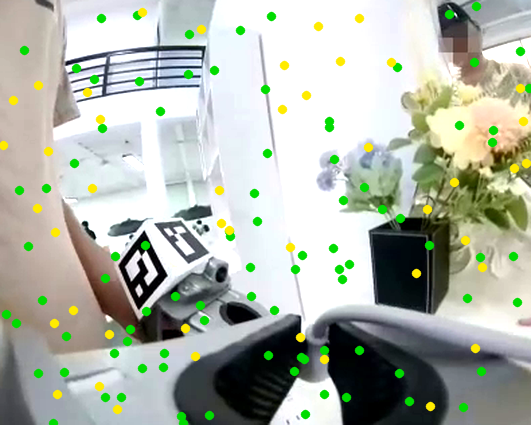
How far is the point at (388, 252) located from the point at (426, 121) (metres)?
0.168 m

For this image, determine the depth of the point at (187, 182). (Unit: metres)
3.166 m

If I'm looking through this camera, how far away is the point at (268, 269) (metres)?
0.931 m

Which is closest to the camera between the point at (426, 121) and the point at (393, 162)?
the point at (426, 121)

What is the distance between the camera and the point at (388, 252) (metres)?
0.227 m

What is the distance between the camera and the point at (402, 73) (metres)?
0.278 m

